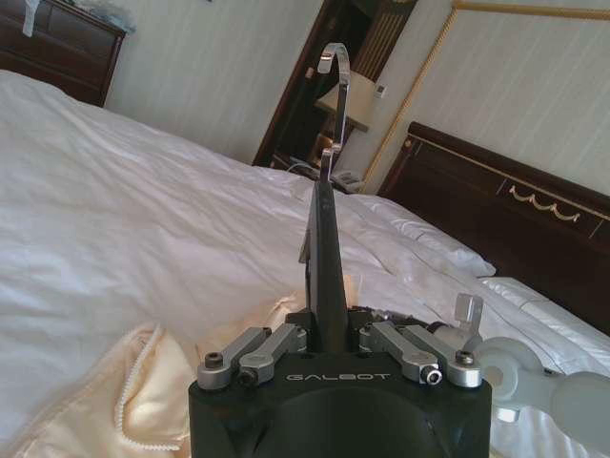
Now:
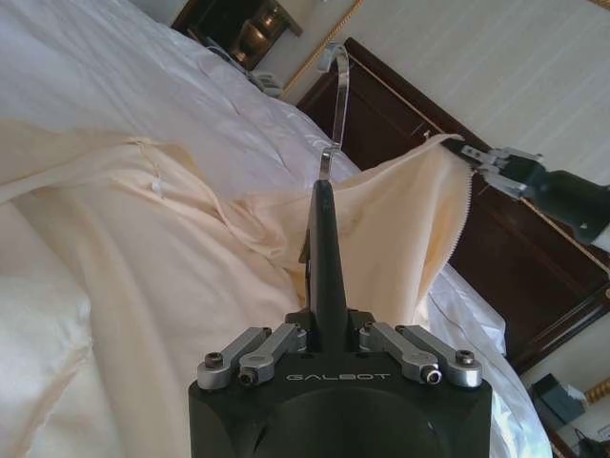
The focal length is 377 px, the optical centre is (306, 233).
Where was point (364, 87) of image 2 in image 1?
[436, 160]
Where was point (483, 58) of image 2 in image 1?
[550, 106]
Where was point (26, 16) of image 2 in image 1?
[194, 226]
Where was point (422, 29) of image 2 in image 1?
[479, 96]
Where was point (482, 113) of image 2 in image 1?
[566, 157]
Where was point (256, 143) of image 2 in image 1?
[355, 254]
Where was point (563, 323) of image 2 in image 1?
out of view
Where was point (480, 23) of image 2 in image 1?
[536, 76]
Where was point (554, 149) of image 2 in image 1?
out of view
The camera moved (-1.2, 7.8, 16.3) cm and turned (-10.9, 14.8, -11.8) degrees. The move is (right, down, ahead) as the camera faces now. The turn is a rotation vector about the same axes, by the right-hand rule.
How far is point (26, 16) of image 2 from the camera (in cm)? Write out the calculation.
In image 1: (194, 226)
Lens distortion: small
Corrected for the turn = (194, 226) rotated by (10.9, -14.8, 11.8) degrees = (84, 110)
Parallax in y = 110 − 16 = 94 px
Pixels from centre = 110 − 233 = -123 px
Depth = (focal length × move down − pixels from centre × move ahead) ÷ parallax = (377 × 7.8 − (-123) × 16.3) ÷ 94 = (2940.6 − (-2004.9)) ÷ 94 = 4945.5 ÷ 94 = 52.6 cm
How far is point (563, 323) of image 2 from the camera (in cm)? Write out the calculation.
In image 1: out of view, so can't triangulate
Depth by eye ≈ 161.2 cm
